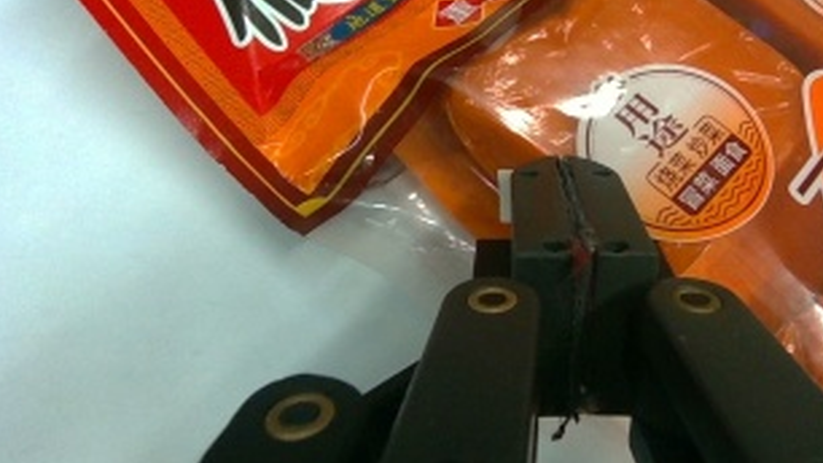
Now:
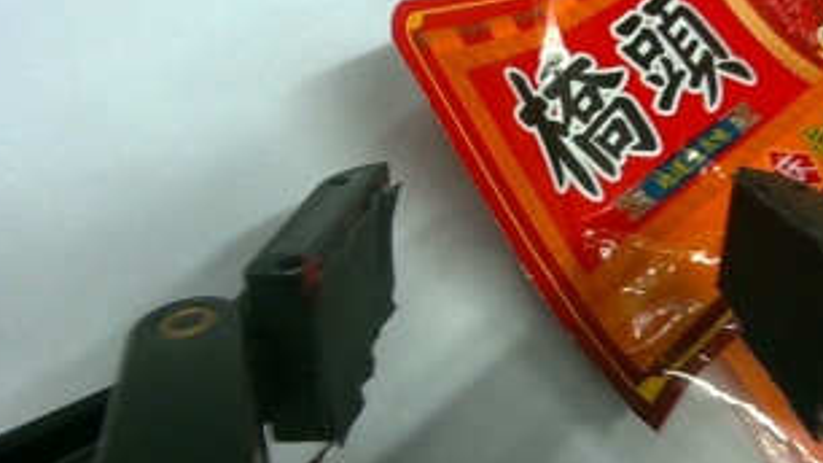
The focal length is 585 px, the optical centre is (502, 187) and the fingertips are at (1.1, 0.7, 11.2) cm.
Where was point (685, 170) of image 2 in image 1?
[380, 10]
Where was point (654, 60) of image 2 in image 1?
out of view
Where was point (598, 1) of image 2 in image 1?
out of view
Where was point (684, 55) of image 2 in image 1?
out of view
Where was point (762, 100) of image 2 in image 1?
out of view
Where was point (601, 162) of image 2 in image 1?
[288, 14]
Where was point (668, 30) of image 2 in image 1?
out of view
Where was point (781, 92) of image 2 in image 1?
out of view
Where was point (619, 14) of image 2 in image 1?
out of view
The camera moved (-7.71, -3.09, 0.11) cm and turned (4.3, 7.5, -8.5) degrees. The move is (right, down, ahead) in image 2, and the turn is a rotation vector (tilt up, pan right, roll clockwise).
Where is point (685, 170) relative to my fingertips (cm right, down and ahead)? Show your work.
Same point in image 1: (380, 10)
Lens distortion: small
Without the rotation = (380, 10) rotated by (-4.3, -7.5, 8.5) degrees = (326, 30)
Parallax in x = 326 - 685 = -359 px
Pixels from centre = 326 - 502 = -176 px
Depth = (focal length * move right - pixels from centre * move ahead) / parallax = (585 * (-7.71) - (-176) * 0.11) / (-359) = (-4510.35 - (-19.36)) / (-359) = -4490.99 / (-359) = 12.5 cm
Right of the camera = (x - centre x) * depth / focal length = (685 - 502) * 12.5 / 585 = 3.9 cm
Down from the camera = (y - centre y) * depth / focal length = (170 - 187) * 12.5 / 585 = -0.4 cm
Offset = (right, down, depth) - fingertips = (3.9, -0.4, 12.5) - (1.1, 0.7, 11.2) = (2.8, -1.1, 1.3) cm
Between the fingers? no
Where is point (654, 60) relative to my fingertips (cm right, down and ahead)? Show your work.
Same point in image 1: out of view, so can't triangulate
Estimated depth: about 13.3 cm
Right of the camera = (x - centre x) * depth / focal length = (654 - 502) * 13.3 / 585 = 3.5 cm
Down from the camera = (y - centre y) * depth / focal length = (60 - 187) * 13.3 / 585 = -2.9 cm
Offset = (right, down, depth) - fingertips = (3.5, -2.9, 13.3) - (1.1, 0.7, 11.2) = (2.4, -3.6, 2.1) cm
Between the fingers? no
